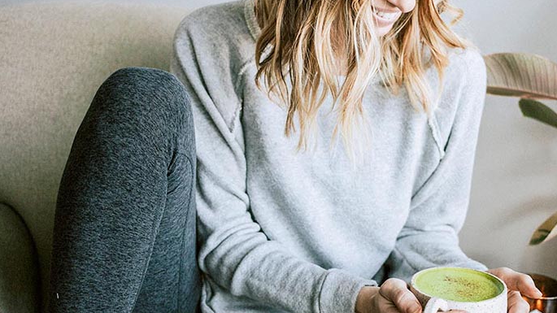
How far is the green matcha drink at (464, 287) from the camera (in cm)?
77.9
